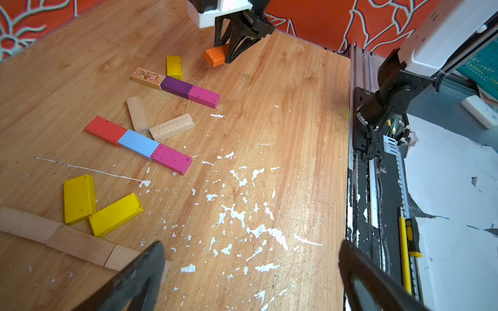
1. Must the jaws be moved left so they line up with the purple block at (173,85)? (Y/N)
Y
2. Which side of the fingers is the yellow block at (123,210) on, and how far over (centimetres)?
left: 18.3
3. in gripper-cam coordinates, is the orange block at (215,55) an up move or a down move?
up
4. What's the approach distance from the fingertips to the yellow block at (123,210) (centimetres)?
12.4
